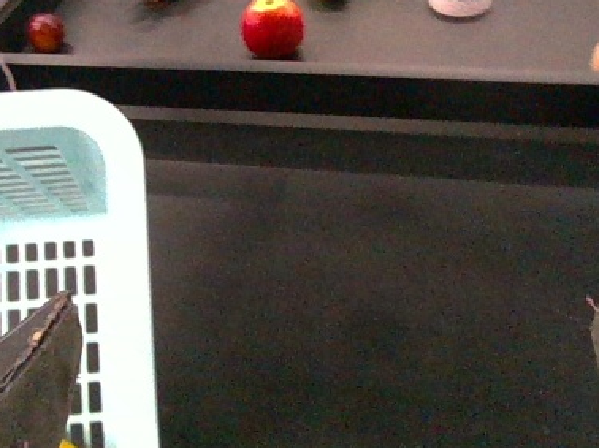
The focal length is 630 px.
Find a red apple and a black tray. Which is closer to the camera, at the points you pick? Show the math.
Red apple: at (271, 19), depth ≈ 91.6 cm
Black tray: at (376, 368), depth ≈ 57.8 cm
Depths: 57.8 < 91.6
Answer: black tray
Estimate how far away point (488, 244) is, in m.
0.659
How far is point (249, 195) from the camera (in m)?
0.747
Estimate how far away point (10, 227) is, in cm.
45.6
